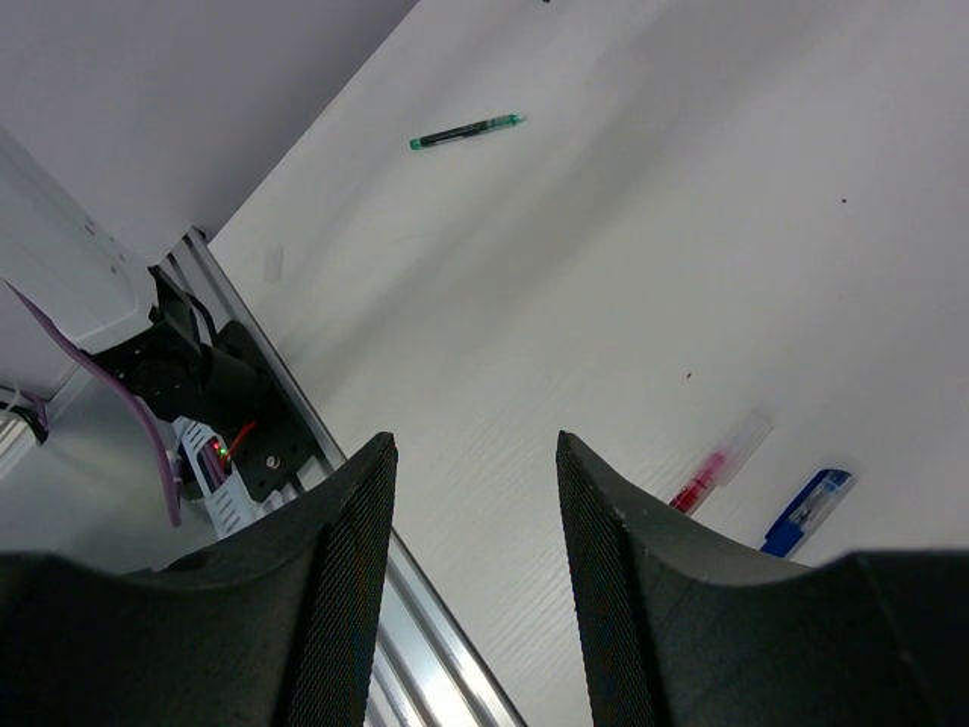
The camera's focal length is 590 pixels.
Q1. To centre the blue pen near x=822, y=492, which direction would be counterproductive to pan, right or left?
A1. left

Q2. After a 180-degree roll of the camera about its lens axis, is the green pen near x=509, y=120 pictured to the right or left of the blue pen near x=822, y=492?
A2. right

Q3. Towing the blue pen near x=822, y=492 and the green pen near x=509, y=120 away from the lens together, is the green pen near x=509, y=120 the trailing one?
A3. no

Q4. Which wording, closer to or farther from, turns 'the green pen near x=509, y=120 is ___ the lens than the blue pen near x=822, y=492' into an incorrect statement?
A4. closer to

